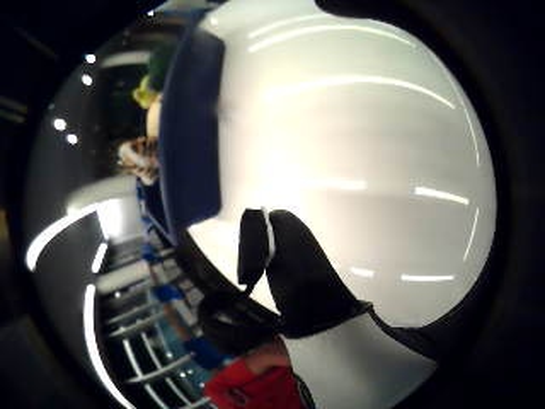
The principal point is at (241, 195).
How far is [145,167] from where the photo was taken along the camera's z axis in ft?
0.625
